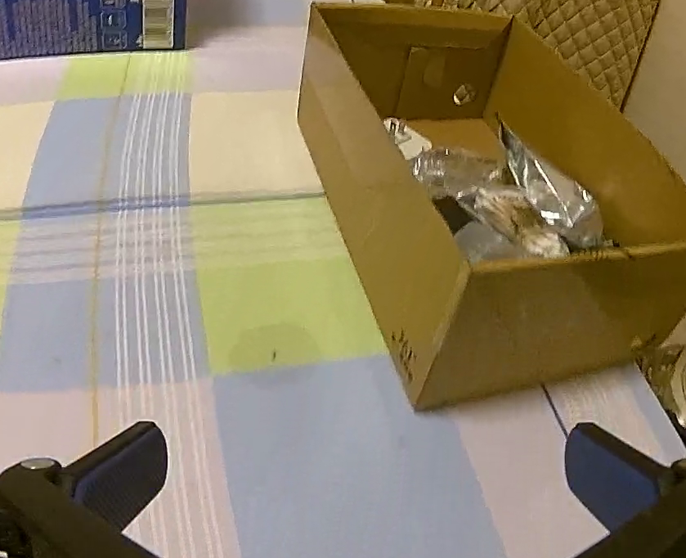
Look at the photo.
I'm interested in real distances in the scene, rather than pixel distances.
How far do you reckon the spot at pixel (x=580, y=231) is from the spot at pixel (x=74, y=11)?
around 56.7 centimeters
How far does the camera sit from the spot at pixel (x=74, y=11)?
around 58.8 centimeters
which is nearer, the spot at pixel (x=161, y=168) or the spot at pixel (x=652, y=238)
the spot at pixel (x=652, y=238)
closer one? the spot at pixel (x=204, y=119) / the spot at pixel (x=580, y=231)
the spot at pixel (x=580, y=231)
How much farther from the camera is the spot at pixel (x=221, y=64) than the spot at pixel (x=50, y=398)?
around 30.5 centimeters
